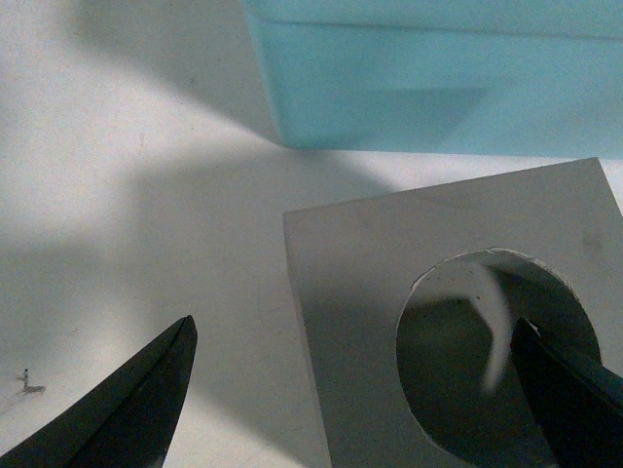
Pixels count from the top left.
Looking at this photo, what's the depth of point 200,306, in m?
0.168 m
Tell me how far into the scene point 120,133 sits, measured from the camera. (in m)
0.187 m
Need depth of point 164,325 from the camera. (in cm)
16.6 cm
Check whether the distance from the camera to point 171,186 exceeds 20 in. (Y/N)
N
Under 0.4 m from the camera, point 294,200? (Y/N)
Y
